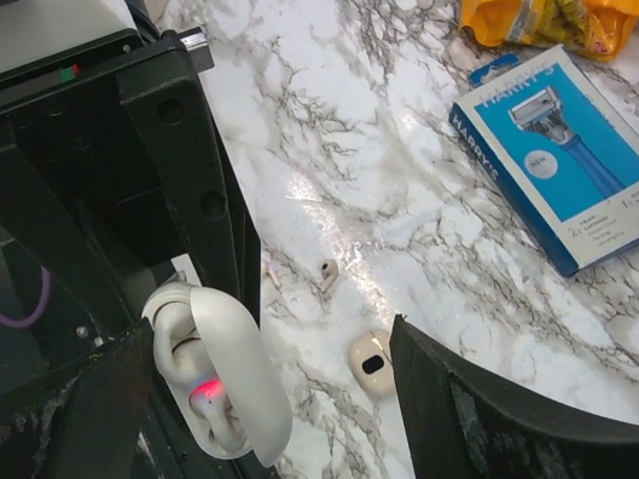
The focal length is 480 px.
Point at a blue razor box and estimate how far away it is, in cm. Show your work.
Pixel: (584, 182)
Endpoints: (497, 60), (633, 245)
Span in pixels = √((633 - 497)² + (245 - 60)²) = 230 px
Physical span ≈ 21.1 cm
Distance from the camera = focal length × physical span / span in pixels = 480 × 21.1 / 230 = 44.0 cm
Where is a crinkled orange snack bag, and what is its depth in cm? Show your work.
Pixel: (590, 13)
Endpoints: (462, 18), (637, 18)
Span in pixels = 637 - 462 = 175 px
Physical span ≈ 15.4 cm
Distance from the camera = focal length × physical span / span in pixels = 480 × 15.4 / 175 = 42.2 cm
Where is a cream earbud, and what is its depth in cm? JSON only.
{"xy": [210, 403], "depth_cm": 15.7}
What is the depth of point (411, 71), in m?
0.494
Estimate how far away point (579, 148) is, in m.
0.416
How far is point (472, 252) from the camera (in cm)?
43.4
